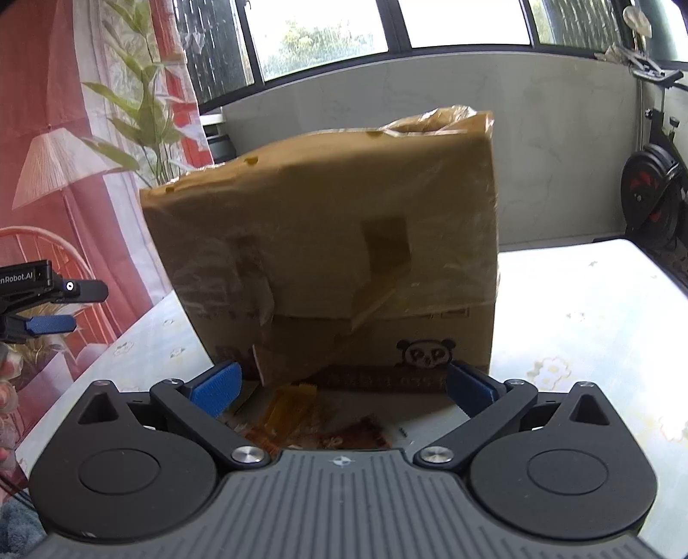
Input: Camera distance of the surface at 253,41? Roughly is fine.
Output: 1237 mm
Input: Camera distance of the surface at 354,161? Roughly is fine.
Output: 174 mm
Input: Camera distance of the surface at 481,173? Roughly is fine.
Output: 162 mm
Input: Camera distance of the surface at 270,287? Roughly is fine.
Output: 243 mm
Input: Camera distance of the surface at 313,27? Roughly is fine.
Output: 1194 mm
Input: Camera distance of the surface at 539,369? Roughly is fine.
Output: 247 mm
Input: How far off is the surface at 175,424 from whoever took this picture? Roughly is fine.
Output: 68 mm
